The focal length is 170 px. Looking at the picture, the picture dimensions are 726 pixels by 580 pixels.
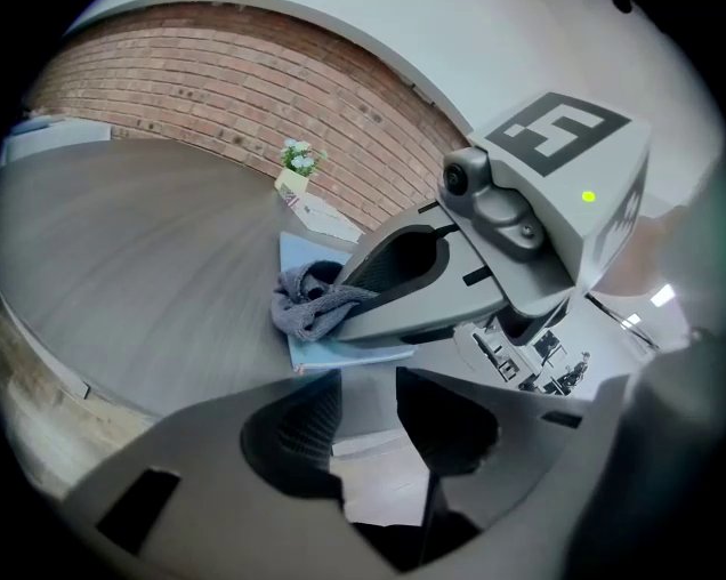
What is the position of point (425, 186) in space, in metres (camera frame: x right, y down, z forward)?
(0.312, -0.520, 0.756)

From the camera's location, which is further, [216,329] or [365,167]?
[365,167]

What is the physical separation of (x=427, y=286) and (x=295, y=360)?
100 millimetres

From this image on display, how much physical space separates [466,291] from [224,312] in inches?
6.39

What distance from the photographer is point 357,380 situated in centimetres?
13.1

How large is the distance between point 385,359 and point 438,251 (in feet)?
0.369

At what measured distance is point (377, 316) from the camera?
11.0 centimetres

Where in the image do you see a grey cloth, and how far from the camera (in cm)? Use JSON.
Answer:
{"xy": [308, 306], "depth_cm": 11.2}

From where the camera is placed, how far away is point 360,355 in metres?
0.145

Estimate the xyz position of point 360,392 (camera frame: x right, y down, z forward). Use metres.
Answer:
(-0.002, 0.080, 0.124)

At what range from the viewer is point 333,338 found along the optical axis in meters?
0.124

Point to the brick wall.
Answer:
(227, 90)

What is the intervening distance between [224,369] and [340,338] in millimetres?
77

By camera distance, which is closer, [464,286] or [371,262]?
[464,286]

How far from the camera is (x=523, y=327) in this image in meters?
0.091

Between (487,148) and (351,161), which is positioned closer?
(487,148)

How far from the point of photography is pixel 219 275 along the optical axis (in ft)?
0.414

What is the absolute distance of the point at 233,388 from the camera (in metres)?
0.076

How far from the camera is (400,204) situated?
0.791 metres
